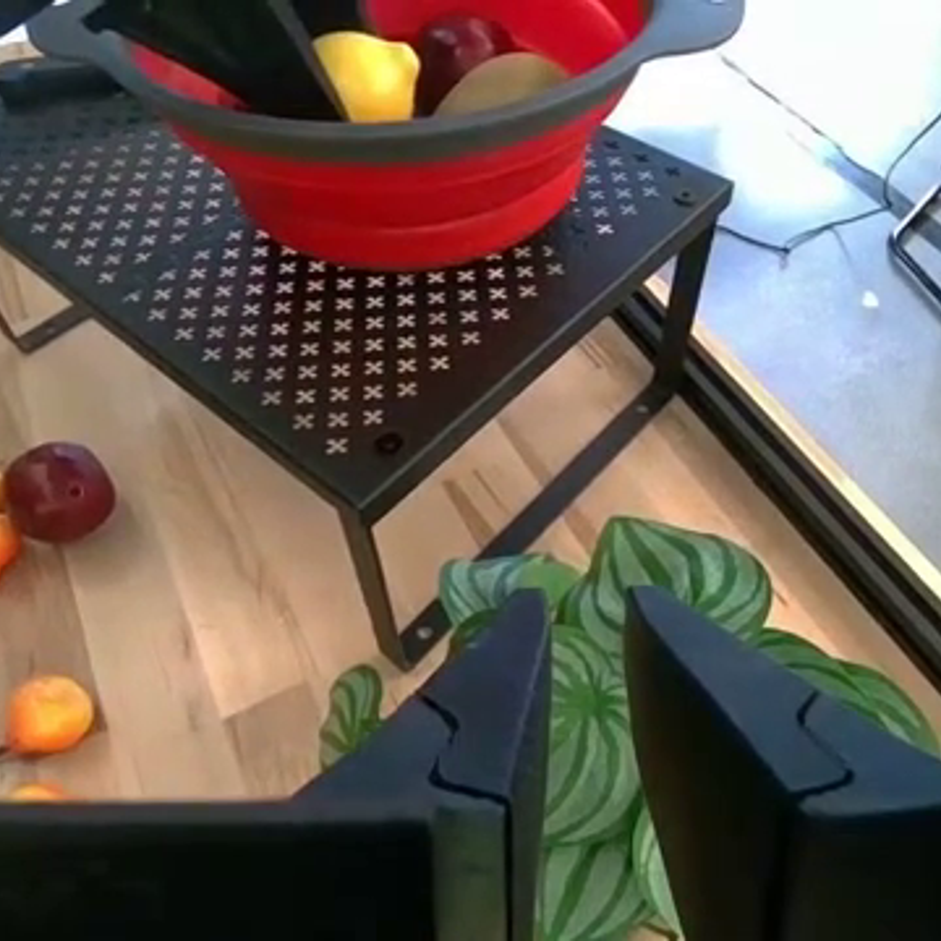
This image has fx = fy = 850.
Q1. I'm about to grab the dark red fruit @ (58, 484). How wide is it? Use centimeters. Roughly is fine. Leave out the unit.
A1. 5

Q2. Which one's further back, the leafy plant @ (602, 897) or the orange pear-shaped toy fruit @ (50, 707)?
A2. orange pear-shaped toy fruit

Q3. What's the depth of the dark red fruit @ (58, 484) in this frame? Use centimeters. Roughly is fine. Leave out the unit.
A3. 38

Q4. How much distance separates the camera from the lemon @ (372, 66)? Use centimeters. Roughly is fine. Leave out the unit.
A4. 28

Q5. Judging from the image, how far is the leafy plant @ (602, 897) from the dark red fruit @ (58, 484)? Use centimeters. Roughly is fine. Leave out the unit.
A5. 30

